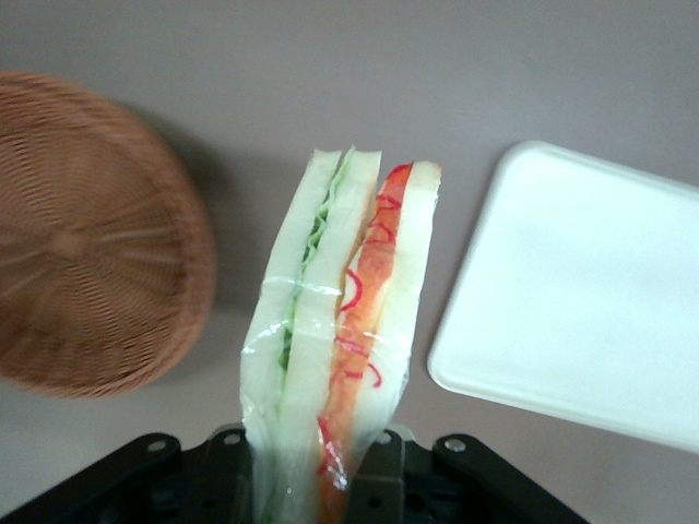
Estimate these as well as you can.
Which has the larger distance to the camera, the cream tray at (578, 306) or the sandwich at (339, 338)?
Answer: The cream tray
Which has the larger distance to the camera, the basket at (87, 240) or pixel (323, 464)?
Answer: The basket at (87, 240)
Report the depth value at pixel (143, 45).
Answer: 36.3 centimetres
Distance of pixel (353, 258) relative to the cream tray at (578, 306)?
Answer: 39.1 centimetres
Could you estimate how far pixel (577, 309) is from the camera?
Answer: 43.5 centimetres
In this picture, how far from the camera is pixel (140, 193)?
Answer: 38.9 centimetres
